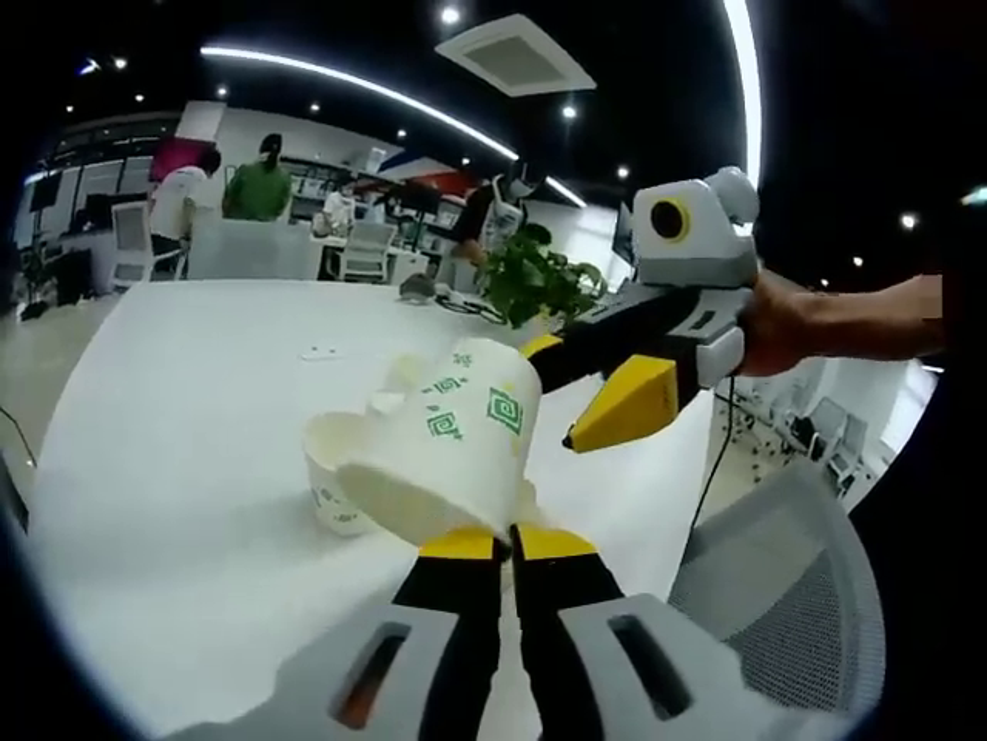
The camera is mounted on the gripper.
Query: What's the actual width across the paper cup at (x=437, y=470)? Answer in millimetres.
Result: 52
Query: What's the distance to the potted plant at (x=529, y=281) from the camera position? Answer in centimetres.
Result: 81.6
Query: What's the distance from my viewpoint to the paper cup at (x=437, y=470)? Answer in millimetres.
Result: 93
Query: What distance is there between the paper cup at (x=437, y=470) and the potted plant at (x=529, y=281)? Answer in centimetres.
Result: 77.4
